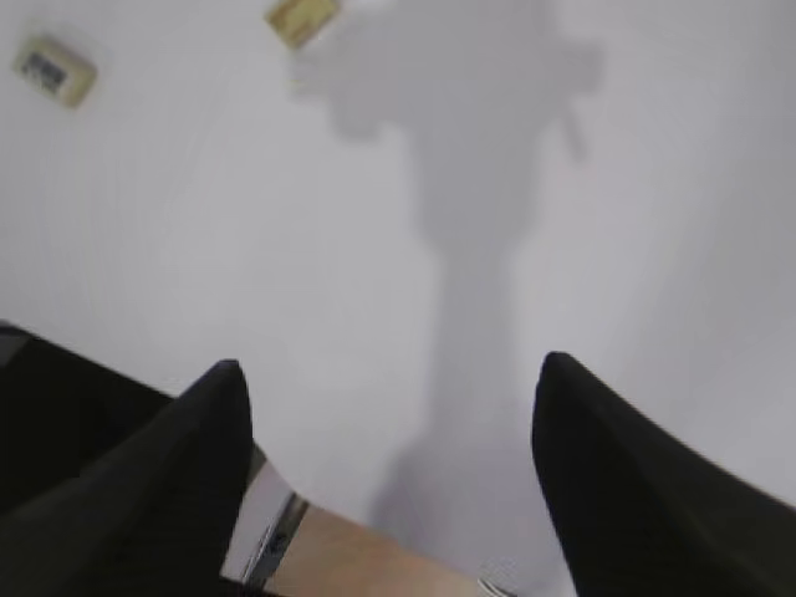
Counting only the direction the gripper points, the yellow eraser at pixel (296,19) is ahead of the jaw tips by 22 cm.
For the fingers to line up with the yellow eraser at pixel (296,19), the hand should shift 4 cm to the left.
